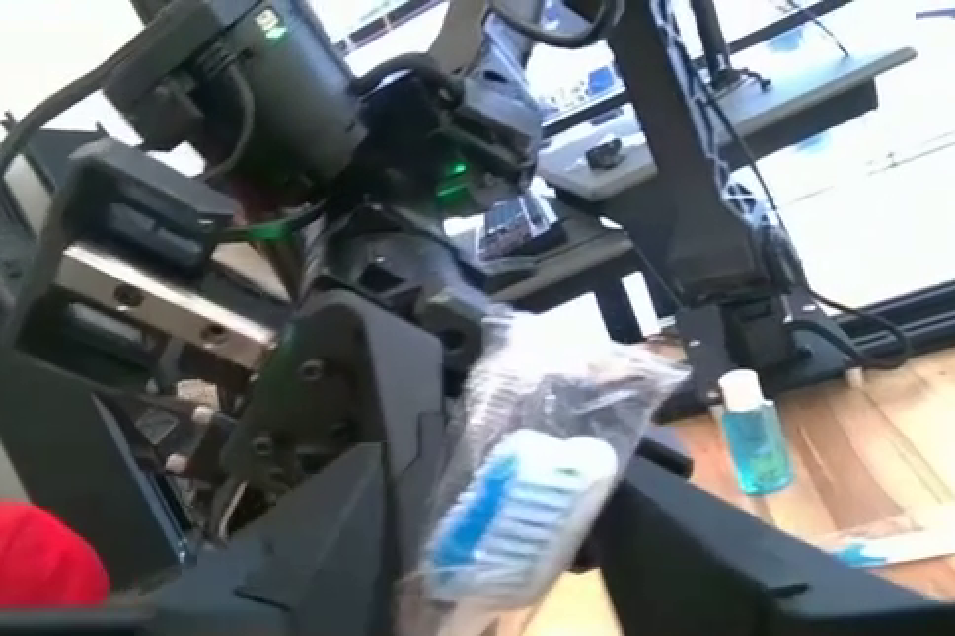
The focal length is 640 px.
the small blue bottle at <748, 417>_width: 36 mm
